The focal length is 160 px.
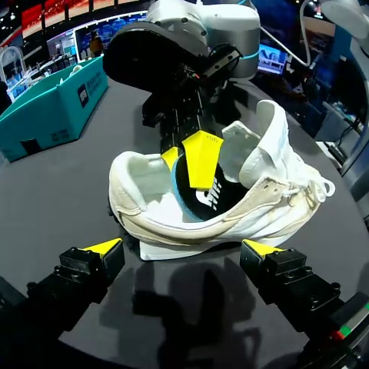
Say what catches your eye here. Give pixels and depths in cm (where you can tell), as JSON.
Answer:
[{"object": "dark insole", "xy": [211, 196]}, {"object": "shoe", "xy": [256, 216], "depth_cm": 12.0}]

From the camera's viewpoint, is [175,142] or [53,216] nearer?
[175,142]

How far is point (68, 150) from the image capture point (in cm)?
29.1

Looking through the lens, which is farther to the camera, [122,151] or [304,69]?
[304,69]

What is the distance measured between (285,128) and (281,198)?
64 mm

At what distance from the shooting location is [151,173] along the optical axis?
0.480 ft

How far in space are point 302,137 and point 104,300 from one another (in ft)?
1.714

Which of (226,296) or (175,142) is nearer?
(175,142)

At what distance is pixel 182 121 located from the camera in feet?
0.420

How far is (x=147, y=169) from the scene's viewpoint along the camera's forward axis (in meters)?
0.142

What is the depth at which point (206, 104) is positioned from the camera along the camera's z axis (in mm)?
118

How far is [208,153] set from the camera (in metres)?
0.112

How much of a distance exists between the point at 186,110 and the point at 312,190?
0.557 feet

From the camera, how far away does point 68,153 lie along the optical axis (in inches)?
11.21

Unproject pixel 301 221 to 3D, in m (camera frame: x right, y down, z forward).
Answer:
(0.144, 0.046, 0.159)

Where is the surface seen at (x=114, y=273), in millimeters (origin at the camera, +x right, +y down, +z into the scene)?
(-47, 61, 91)

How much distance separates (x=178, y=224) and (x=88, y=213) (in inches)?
6.45

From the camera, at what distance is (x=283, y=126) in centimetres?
9.0
